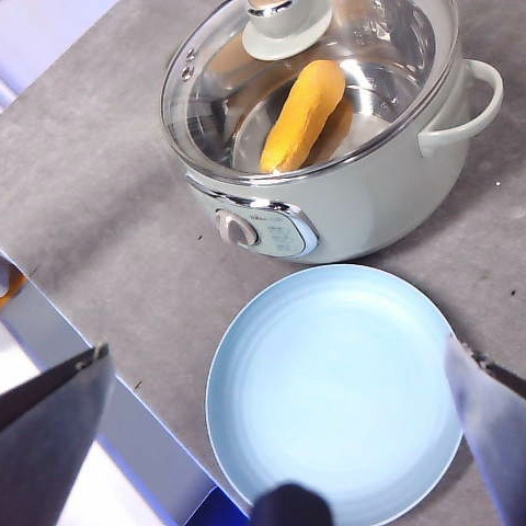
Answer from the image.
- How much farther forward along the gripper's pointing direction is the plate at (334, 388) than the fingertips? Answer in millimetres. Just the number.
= 211
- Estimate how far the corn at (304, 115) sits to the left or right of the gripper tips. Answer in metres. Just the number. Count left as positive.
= -0.019
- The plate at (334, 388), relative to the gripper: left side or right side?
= right
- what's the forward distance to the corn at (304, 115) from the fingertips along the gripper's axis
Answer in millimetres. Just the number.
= 323
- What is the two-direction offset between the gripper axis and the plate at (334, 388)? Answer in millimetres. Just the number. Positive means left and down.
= (-41, 161)
